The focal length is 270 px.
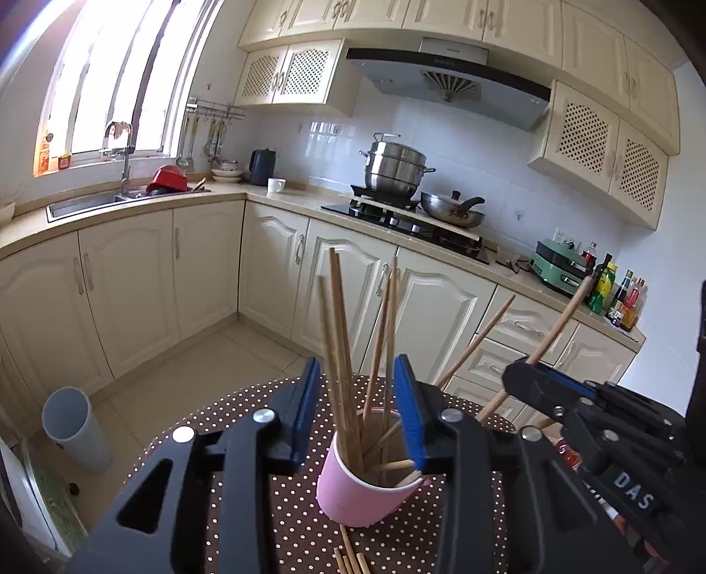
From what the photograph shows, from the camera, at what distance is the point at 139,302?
0.860 meters

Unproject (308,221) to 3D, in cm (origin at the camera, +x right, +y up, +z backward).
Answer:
(-20.3, 32.6, -114.7)

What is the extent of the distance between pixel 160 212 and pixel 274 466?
1115mm

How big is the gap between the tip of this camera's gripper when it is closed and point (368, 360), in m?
1.163

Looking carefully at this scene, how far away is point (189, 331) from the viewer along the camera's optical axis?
1.203 m

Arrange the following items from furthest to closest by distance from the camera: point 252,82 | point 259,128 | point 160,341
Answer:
point 259,128 → point 252,82 → point 160,341

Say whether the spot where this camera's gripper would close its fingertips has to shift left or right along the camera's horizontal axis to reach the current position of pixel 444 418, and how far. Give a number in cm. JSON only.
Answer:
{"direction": "right", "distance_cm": 2.7}

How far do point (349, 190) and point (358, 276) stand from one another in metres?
0.764

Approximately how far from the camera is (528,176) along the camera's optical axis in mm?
1159

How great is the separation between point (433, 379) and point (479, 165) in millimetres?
1141

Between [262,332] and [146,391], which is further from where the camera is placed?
[262,332]

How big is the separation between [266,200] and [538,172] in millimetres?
1442

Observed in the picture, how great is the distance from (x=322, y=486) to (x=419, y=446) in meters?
0.193

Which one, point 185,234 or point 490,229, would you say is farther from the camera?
point 490,229

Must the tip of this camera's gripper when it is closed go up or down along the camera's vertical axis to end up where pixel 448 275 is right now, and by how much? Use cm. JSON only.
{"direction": "up", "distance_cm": 11.3}

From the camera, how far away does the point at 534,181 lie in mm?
1153

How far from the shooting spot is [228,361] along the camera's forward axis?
122.3 cm

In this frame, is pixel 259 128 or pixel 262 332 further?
pixel 259 128

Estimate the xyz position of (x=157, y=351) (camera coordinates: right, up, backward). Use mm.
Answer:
(-936, -263, -1025)

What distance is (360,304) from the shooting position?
3.866ft

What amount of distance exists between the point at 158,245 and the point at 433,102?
156.8 cm

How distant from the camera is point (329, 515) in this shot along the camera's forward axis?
7.81 inches

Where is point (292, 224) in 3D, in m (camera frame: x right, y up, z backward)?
(-0.285, 0.325, -1.185)

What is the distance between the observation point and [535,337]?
90.5 centimetres

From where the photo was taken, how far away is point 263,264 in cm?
133.4

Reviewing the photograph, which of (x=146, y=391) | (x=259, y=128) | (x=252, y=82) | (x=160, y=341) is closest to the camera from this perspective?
(x=146, y=391)

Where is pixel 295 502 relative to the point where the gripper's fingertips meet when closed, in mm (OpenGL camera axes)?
(-59, -170, -78)
